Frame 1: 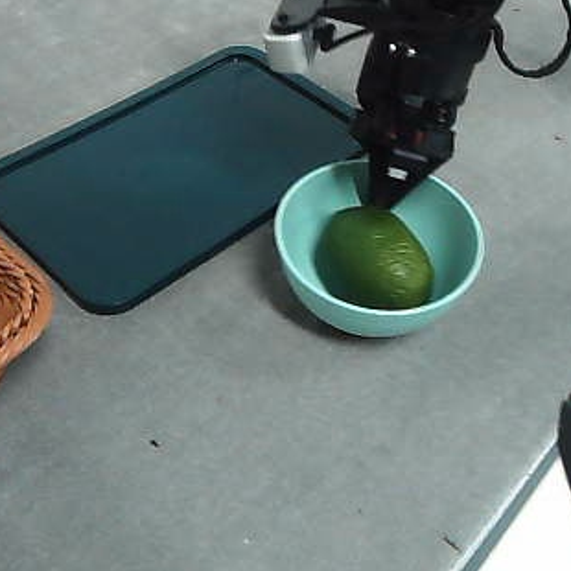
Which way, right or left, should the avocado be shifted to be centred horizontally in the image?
left

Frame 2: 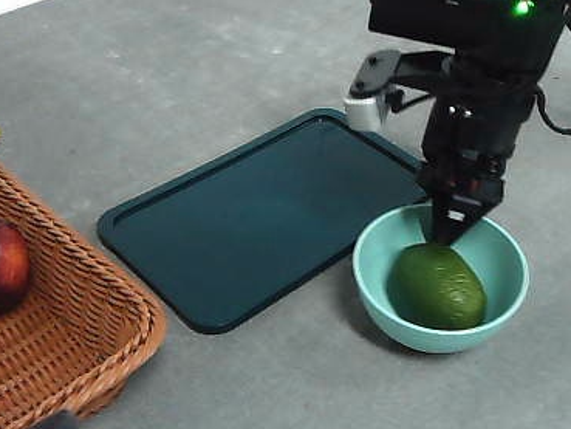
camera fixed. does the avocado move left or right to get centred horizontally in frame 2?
left

